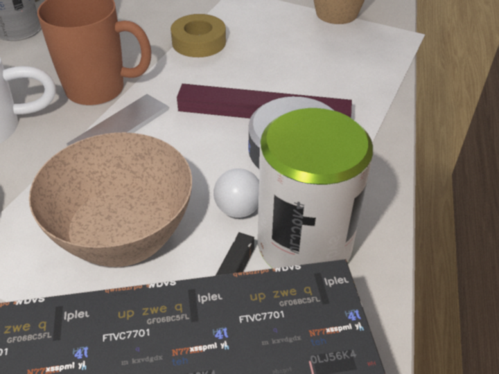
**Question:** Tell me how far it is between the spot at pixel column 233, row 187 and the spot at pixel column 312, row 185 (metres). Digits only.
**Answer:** 0.11

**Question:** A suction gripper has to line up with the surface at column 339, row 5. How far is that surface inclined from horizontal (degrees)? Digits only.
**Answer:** 77

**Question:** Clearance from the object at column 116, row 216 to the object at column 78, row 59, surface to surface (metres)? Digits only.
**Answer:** 0.11

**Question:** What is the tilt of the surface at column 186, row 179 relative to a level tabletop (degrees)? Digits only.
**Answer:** 75

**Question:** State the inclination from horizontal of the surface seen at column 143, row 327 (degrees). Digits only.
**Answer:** 0

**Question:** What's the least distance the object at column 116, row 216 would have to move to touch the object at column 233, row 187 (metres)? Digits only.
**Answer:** 0.02

